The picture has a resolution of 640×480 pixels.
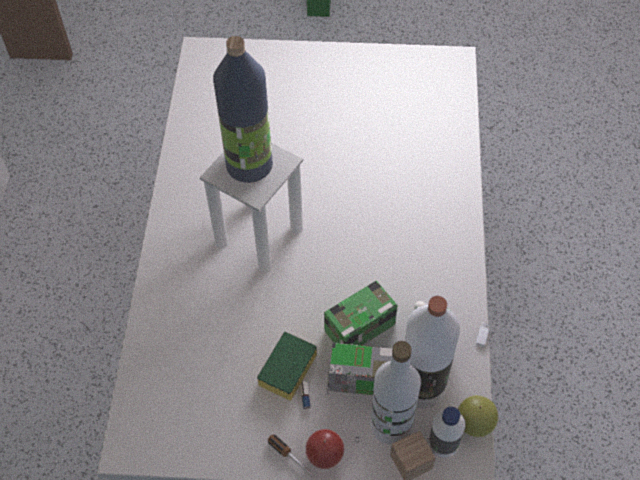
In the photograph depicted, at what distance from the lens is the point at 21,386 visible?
8.382ft

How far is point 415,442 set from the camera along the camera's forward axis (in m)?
1.60

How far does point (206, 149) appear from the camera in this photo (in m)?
2.04

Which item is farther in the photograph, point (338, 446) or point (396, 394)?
point (338, 446)

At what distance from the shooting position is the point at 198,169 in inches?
79.22

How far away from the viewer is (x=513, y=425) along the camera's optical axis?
2479mm

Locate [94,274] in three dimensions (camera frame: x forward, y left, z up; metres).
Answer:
(2.754, 0.671, -0.103)

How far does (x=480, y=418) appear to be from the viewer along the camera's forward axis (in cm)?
161.8

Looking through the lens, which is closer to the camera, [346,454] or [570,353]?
[346,454]

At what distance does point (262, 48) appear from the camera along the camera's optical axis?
2213 millimetres

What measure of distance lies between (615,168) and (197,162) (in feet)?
5.02

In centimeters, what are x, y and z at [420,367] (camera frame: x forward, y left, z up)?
(156.5, -17.0, -21.6)

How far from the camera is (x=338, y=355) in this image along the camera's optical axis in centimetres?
167.5

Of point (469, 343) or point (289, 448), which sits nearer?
point (289, 448)

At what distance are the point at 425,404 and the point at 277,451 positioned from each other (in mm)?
281

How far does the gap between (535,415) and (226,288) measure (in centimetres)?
107.3

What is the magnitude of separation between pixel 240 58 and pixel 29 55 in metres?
1.99
